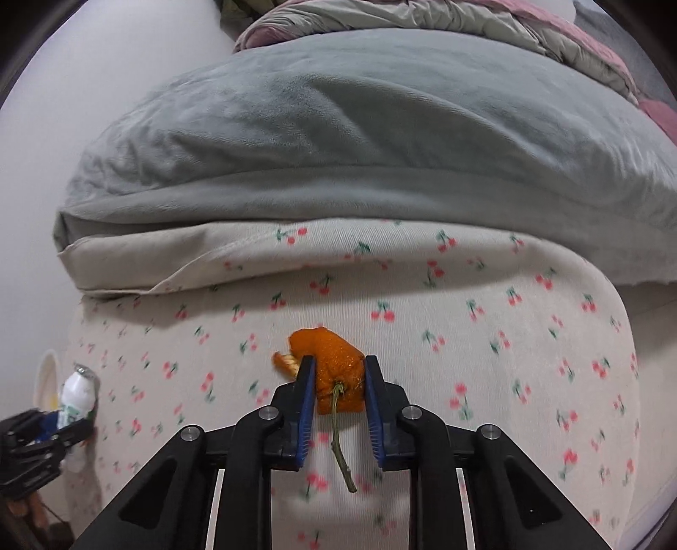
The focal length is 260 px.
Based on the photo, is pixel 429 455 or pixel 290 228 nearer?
pixel 429 455

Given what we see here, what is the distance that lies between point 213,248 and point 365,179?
9.7cm

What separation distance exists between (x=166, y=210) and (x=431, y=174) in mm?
164

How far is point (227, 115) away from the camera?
0.376 ft

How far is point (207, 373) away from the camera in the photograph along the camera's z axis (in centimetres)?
15.1

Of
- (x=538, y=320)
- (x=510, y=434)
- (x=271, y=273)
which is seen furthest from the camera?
(x=271, y=273)

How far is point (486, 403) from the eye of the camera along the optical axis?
0.377ft

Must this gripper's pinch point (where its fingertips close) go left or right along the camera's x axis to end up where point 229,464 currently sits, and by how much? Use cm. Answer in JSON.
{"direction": "left", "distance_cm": 3.0}

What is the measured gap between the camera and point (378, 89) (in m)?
0.10

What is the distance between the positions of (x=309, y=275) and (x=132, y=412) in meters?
0.18

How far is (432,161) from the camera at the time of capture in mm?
126

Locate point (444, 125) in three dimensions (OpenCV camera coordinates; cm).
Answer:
(5.6, -9.2, 10.9)

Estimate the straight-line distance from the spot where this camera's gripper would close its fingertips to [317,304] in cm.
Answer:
4.6

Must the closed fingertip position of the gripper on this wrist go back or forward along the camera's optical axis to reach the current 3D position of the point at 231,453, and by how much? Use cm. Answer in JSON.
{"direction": "back", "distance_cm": 7.2}

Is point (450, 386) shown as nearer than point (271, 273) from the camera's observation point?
Yes

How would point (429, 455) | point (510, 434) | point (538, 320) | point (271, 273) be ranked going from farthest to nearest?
point (271, 273), point (538, 320), point (510, 434), point (429, 455)

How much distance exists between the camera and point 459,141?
11.4 cm

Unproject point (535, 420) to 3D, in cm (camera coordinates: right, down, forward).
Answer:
(10.9, 6.8, 10.3)

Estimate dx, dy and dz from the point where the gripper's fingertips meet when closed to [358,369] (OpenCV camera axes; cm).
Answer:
(0.7, -0.3, -1.2)

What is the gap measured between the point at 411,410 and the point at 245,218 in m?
0.13

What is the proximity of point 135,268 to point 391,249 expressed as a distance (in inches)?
7.01

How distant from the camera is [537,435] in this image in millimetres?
98

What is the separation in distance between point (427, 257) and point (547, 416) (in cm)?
11.9

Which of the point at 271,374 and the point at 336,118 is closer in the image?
the point at 336,118

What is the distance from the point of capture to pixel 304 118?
4.47 inches

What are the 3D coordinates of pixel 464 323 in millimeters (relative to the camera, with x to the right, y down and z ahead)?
(71, 14, 137)

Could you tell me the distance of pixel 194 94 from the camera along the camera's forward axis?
122 millimetres
